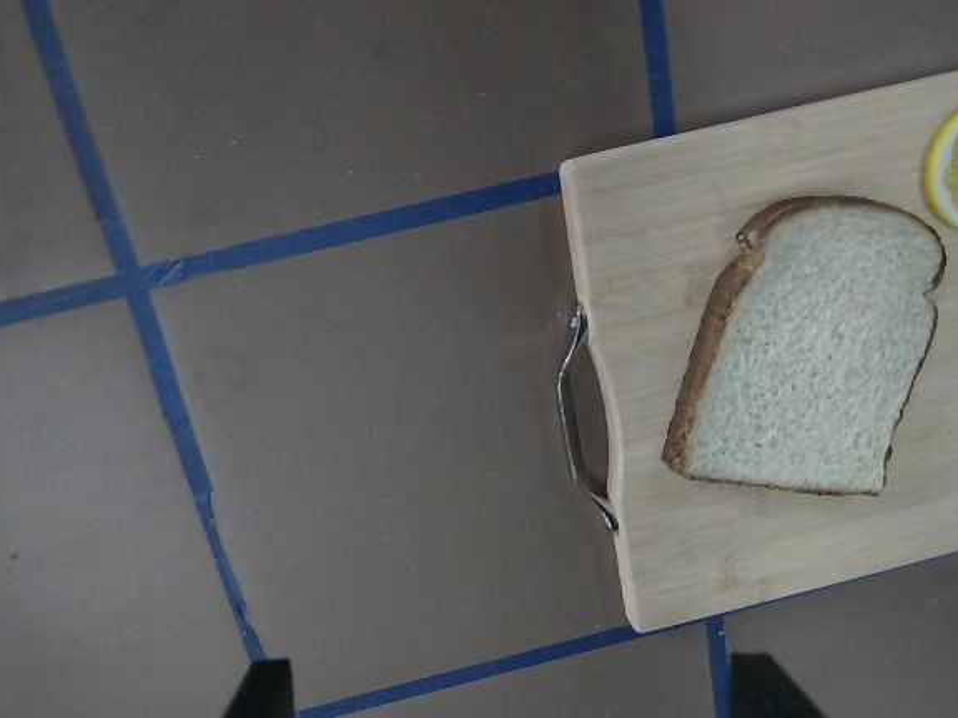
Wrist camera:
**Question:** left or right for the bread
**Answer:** right

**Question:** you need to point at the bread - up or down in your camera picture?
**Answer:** up

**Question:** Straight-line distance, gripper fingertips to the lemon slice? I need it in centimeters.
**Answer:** 31.2

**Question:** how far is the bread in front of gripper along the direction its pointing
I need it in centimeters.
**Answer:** 18.9

